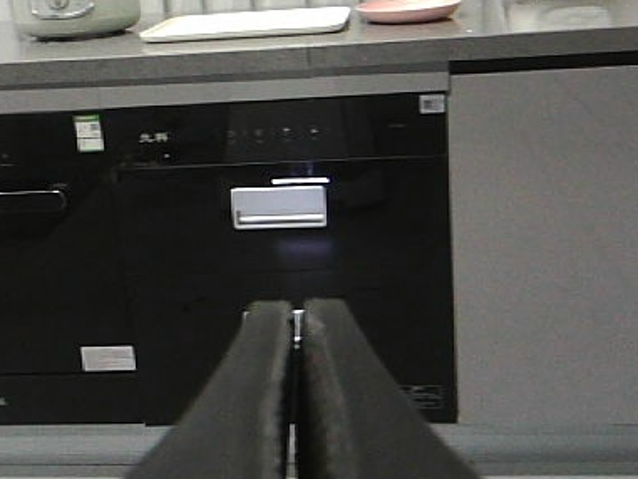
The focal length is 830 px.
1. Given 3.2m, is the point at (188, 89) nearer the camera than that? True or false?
true
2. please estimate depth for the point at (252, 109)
approximately 1.35m
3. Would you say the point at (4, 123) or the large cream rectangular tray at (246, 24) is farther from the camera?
the large cream rectangular tray at (246, 24)
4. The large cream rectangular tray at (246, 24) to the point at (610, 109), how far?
approximately 0.72m
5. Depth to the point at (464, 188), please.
approximately 1.37m
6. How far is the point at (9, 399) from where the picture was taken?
approximately 1.61m
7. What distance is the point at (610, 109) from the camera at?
approximately 1.30m
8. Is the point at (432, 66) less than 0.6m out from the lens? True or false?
false
